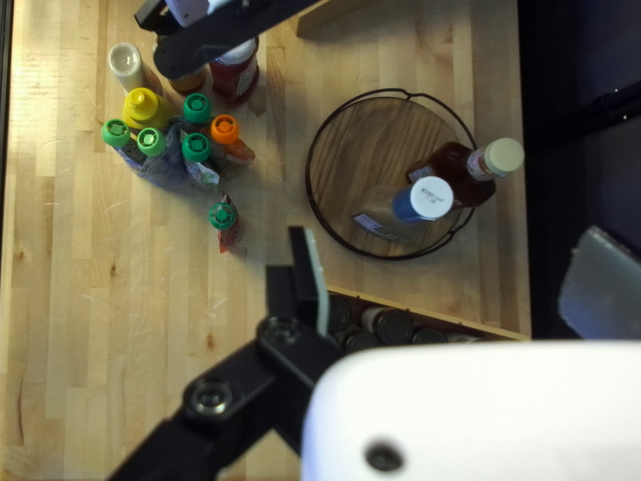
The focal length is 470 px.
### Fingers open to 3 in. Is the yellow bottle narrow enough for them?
yes

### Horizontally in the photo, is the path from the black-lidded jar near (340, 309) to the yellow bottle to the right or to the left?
left

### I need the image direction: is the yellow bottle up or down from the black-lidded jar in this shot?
up

